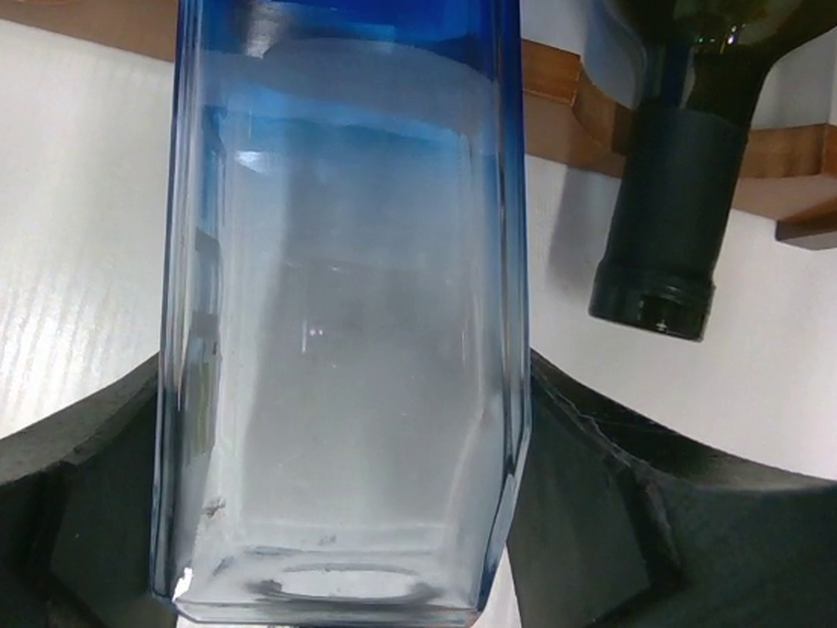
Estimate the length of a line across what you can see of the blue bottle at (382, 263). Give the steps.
Actual span ~ 6.4 cm
Opposite edges: (168, 254), (524, 270)
Span in the image = sqrt((524 - 168)**2 + (270 - 254)**2) = 356 px
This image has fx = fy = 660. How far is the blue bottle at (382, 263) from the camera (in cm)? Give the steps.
Distance from the camera = focal length * actual span / span in the image = 660 * 6.4 / 356 = 11.9 cm
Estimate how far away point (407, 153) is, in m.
0.12
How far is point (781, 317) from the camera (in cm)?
21.3
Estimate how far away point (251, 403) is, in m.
0.11
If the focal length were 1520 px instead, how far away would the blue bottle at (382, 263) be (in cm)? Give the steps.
Distance from the camera = focal length * actual span / span in the image = 1520 * 6.4 / 356 = 27.3 cm
